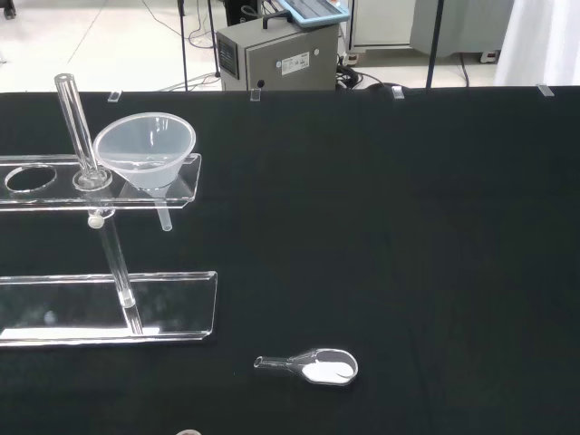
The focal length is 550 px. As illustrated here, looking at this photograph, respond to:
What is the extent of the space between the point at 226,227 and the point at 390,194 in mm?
245

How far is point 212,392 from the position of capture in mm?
558

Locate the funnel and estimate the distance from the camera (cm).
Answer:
(145, 151), 53.5 cm

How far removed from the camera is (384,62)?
253.7 centimetres

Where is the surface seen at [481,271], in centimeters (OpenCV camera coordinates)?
(23.4, 6.6, 69.0)

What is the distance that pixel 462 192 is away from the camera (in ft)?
2.667

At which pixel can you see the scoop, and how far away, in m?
[320,368], 0.572 m

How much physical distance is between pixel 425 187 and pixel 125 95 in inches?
22.87

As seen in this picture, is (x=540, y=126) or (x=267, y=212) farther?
(x=540, y=126)

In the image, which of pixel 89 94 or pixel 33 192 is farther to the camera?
pixel 89 94

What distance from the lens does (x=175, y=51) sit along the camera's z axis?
2706 mm

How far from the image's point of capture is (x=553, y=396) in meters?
0.558

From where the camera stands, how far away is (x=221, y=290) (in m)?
0.665

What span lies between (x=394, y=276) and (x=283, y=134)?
0.361 m

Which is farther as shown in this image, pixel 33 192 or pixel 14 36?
pixel 14 36

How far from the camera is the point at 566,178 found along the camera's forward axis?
84.1 centimetres

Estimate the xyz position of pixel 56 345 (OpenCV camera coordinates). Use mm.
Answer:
(-254, 138, 603)

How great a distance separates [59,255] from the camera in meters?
0.710

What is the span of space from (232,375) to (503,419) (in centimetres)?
26.9
